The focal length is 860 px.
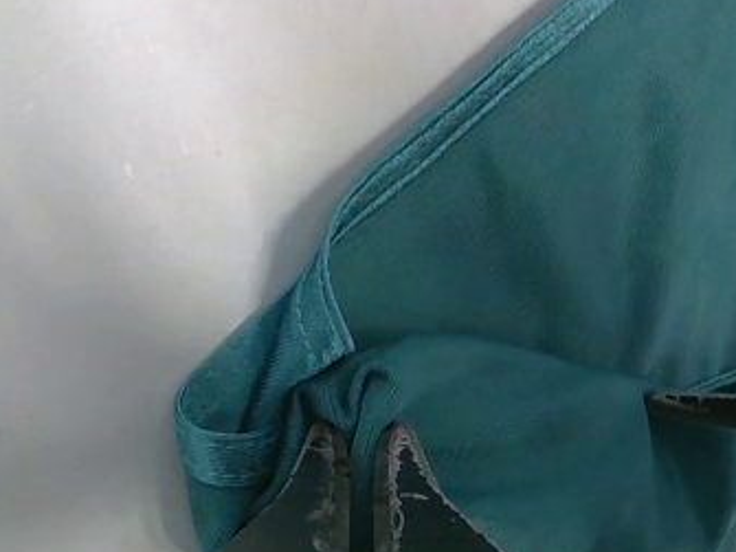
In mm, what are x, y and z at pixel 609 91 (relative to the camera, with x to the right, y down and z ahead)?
(54, -41, 196)

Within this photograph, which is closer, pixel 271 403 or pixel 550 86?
pixel 271 403

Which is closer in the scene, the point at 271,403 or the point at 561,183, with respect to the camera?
the point at 271,403

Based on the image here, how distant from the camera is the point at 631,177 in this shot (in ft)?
0.675

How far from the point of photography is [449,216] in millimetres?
167

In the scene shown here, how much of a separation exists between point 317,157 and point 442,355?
0.046m

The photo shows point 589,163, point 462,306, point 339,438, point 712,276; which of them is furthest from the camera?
point 712,276

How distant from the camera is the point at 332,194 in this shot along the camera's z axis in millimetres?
149

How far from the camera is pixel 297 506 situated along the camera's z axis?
10.2 centimetres

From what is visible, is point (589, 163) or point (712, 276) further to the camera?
point (712, 276)

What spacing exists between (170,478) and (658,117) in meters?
0.144

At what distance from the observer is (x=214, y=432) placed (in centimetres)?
13.5

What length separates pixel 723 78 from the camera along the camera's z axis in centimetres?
22.6

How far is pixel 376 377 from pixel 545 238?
0.057 metres

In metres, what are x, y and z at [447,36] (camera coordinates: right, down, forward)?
(0.015, -0.044, 0.161)

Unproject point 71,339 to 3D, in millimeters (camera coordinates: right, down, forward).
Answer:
(-42, 9, 121)

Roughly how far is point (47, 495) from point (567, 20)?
0.135 metres

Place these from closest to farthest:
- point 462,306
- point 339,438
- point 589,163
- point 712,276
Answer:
point 339,438, point 462,306, point 589,163, point 712,276

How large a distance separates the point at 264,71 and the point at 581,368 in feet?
0.342

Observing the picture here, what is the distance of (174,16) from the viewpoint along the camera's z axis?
125 millimetres

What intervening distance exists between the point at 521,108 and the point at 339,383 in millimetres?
70

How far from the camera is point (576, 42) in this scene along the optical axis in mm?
185

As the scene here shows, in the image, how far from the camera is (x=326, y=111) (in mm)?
145
